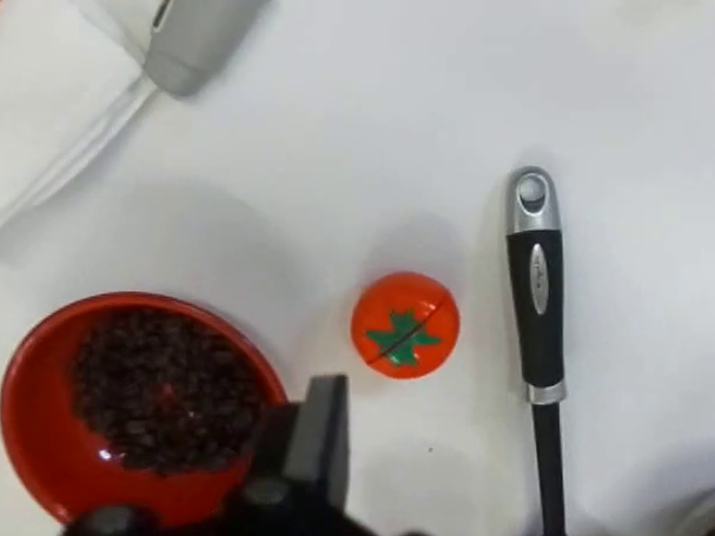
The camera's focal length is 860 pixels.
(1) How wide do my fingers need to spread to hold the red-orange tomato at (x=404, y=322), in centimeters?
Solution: 5.8 centimeters or so.
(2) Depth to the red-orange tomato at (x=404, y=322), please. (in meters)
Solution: Its depth is about 0.460 meters.
